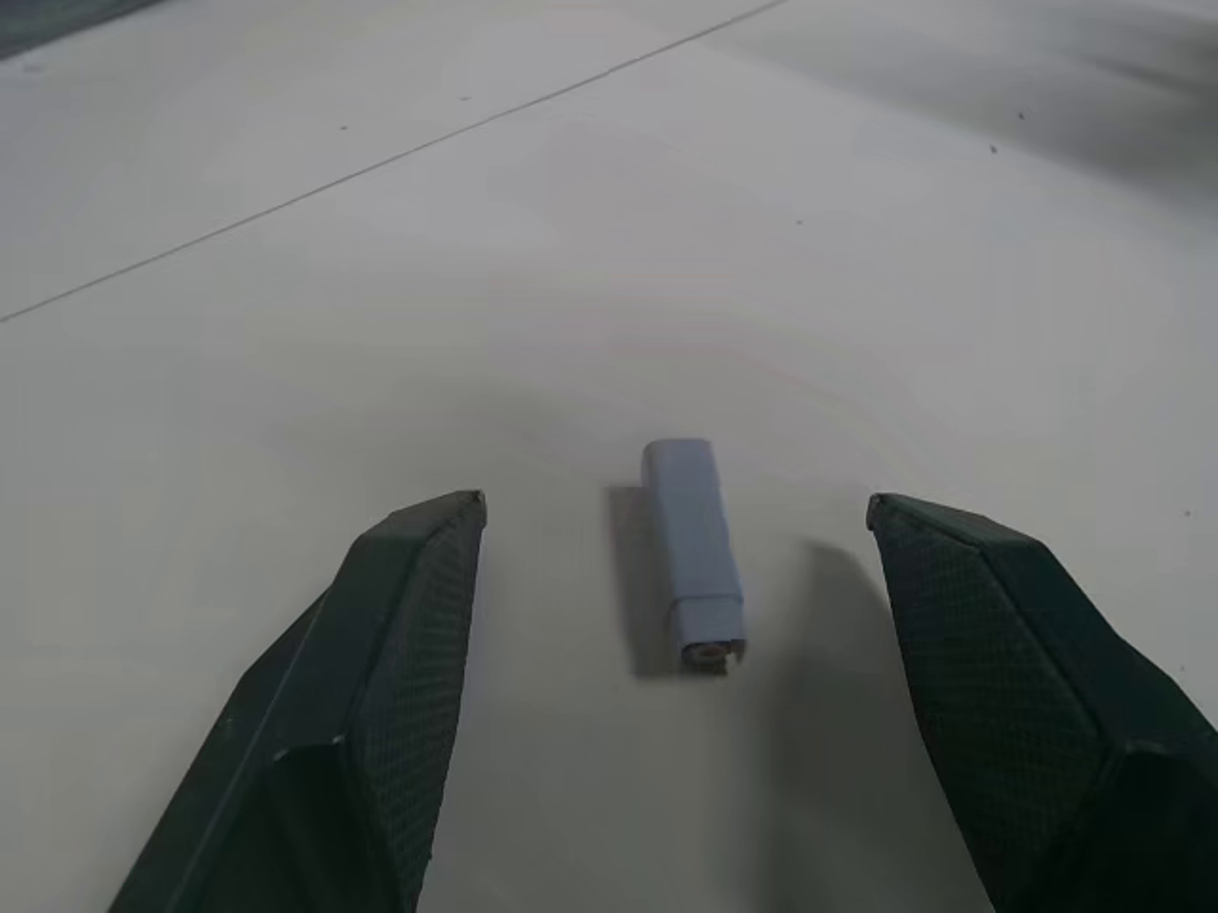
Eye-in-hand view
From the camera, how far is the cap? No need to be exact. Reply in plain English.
The camera is separated from the cap by 97 millimetres.
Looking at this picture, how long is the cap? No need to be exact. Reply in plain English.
The length of the cap is about 33 millimetres.
